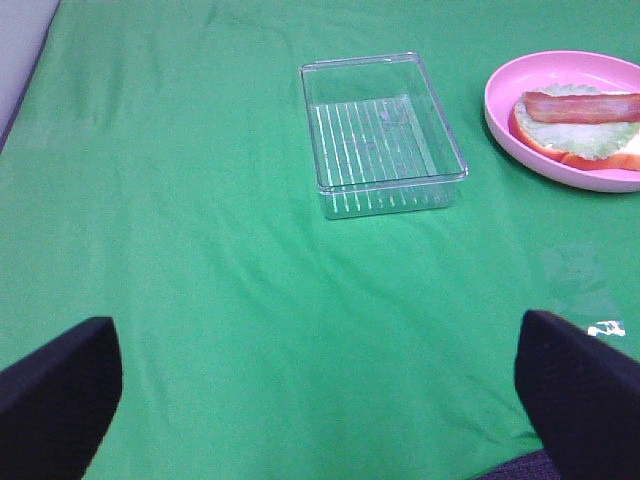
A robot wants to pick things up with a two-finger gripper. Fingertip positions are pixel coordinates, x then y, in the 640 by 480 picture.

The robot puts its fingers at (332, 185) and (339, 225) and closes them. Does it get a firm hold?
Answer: No

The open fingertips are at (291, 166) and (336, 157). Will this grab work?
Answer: Yes

